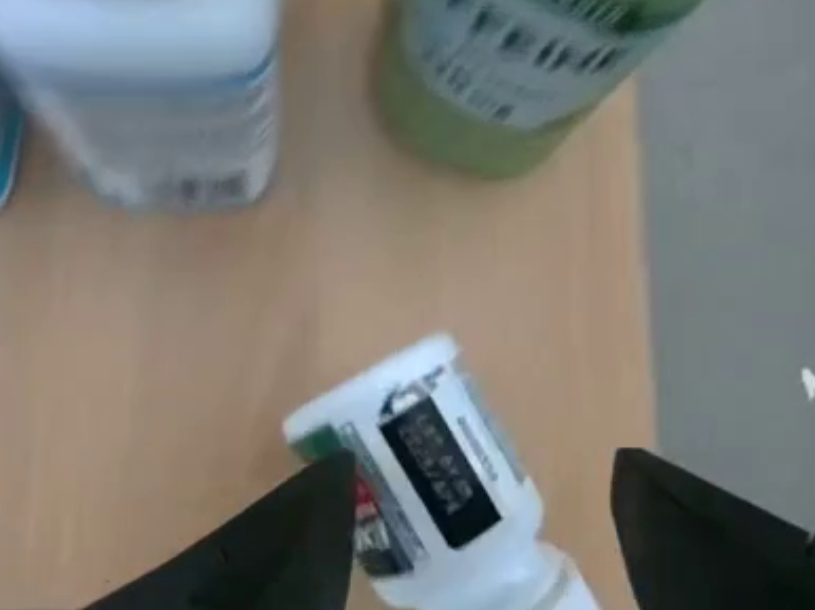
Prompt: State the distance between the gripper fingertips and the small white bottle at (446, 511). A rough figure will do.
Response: 1 cm, roughly.

